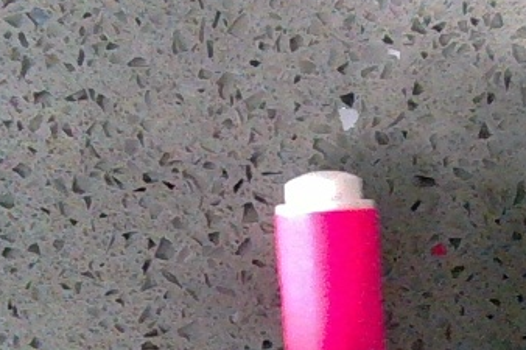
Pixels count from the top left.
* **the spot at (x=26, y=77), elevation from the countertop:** 0 cm
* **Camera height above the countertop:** 10 cm
